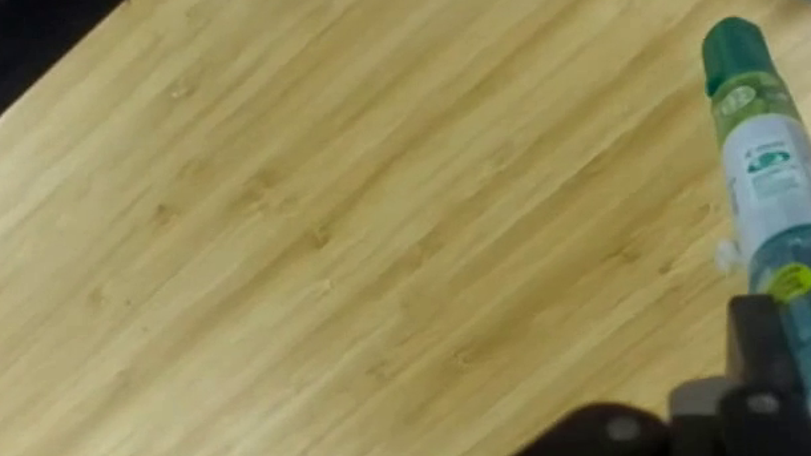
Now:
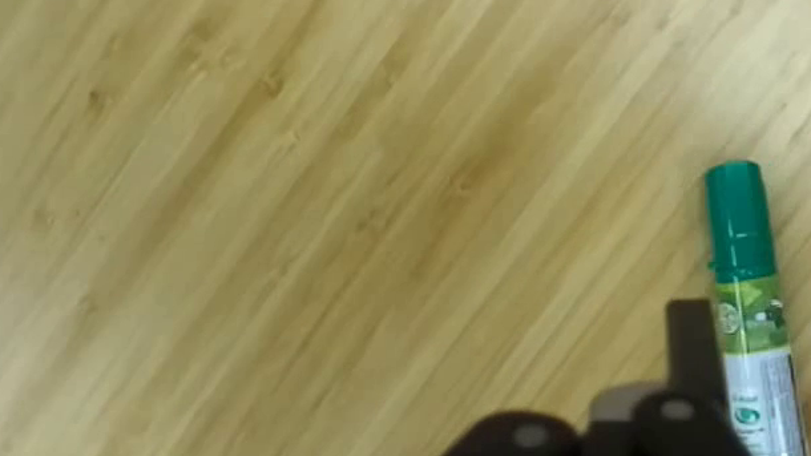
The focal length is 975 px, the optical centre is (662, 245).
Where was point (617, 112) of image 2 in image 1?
[609, 330]
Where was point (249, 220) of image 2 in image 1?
[276, 343]
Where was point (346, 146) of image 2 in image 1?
[372, 303]
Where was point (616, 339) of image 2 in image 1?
out of view
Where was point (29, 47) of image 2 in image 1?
[112, 154]
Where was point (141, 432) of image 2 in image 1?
out of view
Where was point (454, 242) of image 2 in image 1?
[446, 401]
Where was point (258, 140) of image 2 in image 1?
[298, 280]
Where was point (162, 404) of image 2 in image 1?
out of view
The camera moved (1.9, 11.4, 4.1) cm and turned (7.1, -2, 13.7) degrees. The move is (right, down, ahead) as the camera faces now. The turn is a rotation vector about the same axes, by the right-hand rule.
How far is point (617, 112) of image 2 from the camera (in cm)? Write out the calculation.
Match in image 1: (609, 330)
Lens distortion: small
With the camera's turn undone = (609, 330) rotated by (-7.1, 2, -13.7) degrees = (679, 459)
Disparity in y = 459 - 112 = 347 px
Pixels from centre = 459 - 245 = 214 px
Depth = (focal length * move down - pixels from centre * move ahead) / disparity = (975 * 11.4 - 214 * 4.1) / 347 = (11115 - 877.4) / 347 = 10237.6 / 347 = 29.5 cm
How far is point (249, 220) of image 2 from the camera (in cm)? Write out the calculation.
Match in image 1: (276, 343)
Lens distortion: small
With the camera's turn undone = (276, 343) rotated by (-7.1, 2, -13.7) degrees = (354, 551)
Disparity in y = 551 - 220 = 331 px
Pixels from centre = 551 - 245 = 306 px
Depth = (focal length * move down - pixels from centre * move ahead) / disparity = (975 * 11.4 - 306 * 4.1) / 331 = (11115 - 1254.6) / 331 = 9860.4 / 331 = 29.8 cm
